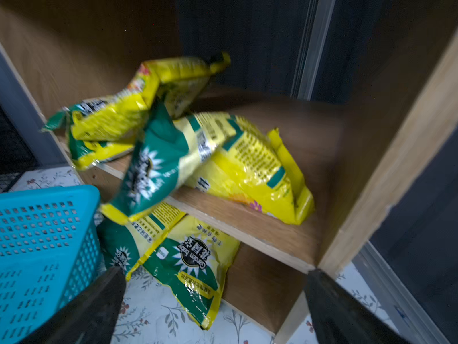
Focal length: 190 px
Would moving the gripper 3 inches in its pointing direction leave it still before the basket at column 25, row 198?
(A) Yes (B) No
A
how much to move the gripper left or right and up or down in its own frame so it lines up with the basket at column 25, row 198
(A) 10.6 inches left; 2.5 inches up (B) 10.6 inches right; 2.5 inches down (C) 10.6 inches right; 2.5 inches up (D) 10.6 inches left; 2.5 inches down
D
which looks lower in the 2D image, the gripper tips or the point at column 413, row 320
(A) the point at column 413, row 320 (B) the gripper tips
A
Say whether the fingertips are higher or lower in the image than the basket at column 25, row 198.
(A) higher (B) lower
B
